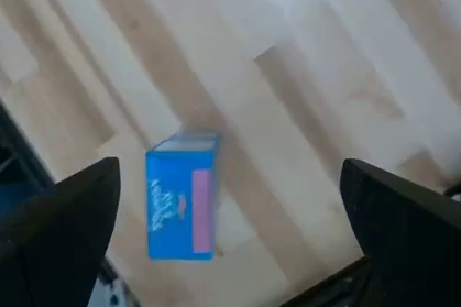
Find the gripper-frame vertical offset from the pointing axis to the blue box at <182, 196>. No need to be exact.

Down 7cm

How far should the hand move laterally to line up with the blue box at <182, 196>? No need to be exact.

Left 2cm

The blue box at <182, 196>: how far in front of the fingers, along the direction the hand points? No need to be exact.

9cm

